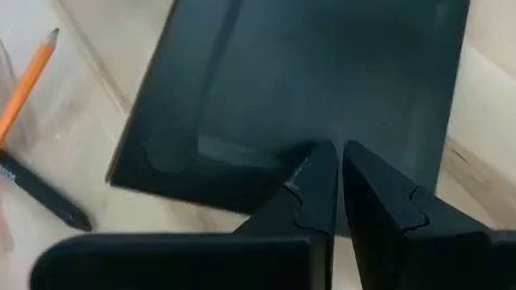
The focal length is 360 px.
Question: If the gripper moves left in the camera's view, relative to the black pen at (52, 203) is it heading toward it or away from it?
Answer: toward it

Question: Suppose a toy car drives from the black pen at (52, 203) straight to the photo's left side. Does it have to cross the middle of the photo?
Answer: no

